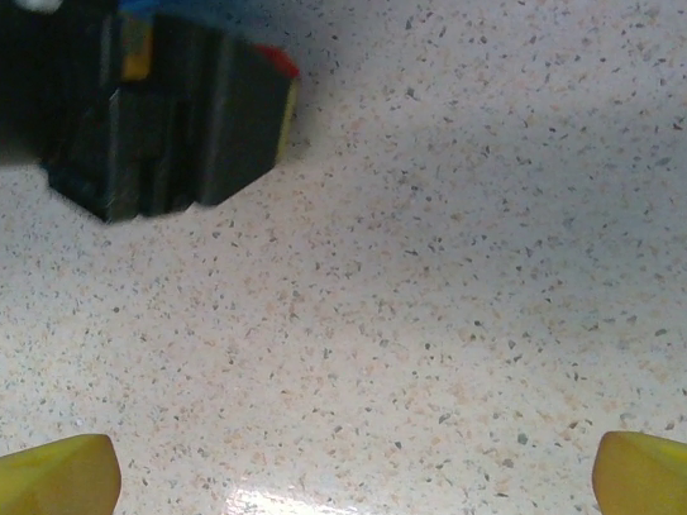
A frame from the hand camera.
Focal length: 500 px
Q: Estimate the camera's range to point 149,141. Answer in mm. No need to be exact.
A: 155 mm.
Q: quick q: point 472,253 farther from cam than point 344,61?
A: No.
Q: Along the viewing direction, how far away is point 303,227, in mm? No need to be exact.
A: 221 mm.
